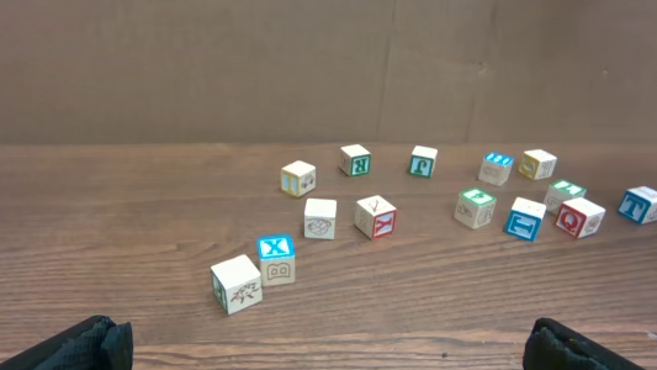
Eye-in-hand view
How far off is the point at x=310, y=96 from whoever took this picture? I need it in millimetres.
597mm.

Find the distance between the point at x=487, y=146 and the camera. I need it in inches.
25.2in.

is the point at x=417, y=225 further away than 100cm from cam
No.

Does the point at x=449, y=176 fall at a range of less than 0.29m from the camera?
No.

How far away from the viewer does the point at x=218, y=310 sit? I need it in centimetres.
31.6cm.

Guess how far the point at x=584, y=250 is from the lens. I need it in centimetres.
41.0cm.

